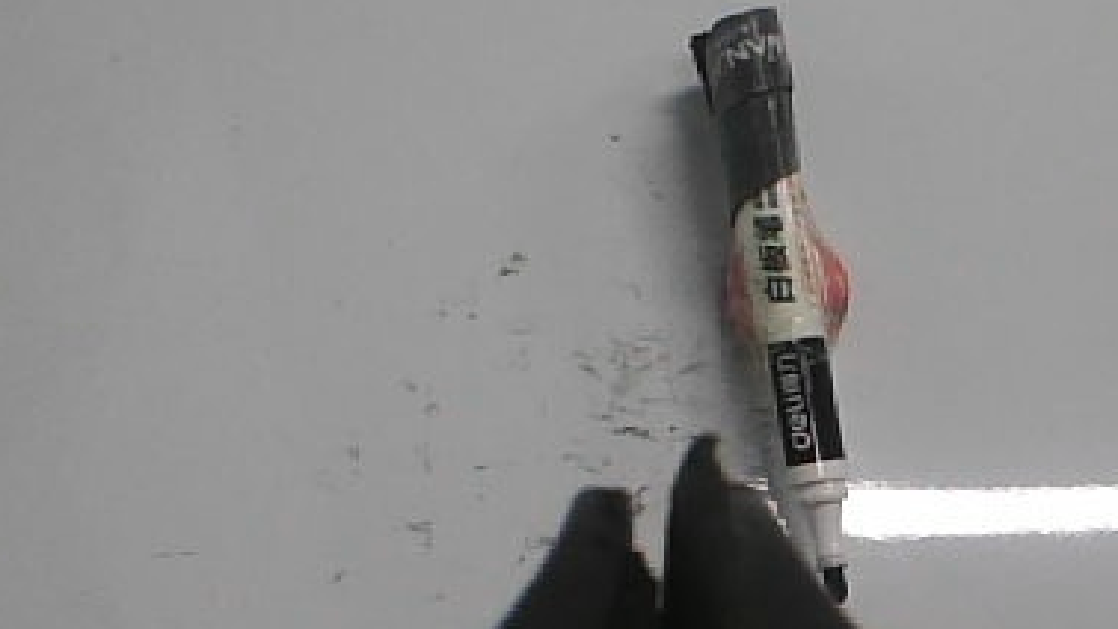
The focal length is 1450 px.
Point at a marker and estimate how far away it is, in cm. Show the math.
Position in the image: (787, 286)
Endpoints: (731, 314), (846, 298)
Span in pixels = √((846 - 731)² + (314 - 298)²) = 116 px
Physical span ≈ 2.8 cm
Distance from the camera = focal length · physical span / span in pixels = 1450 · 2.8 / 116 = 35.0 cm
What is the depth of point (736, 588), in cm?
10.0
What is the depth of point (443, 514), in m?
0.34
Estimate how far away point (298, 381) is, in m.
0.35
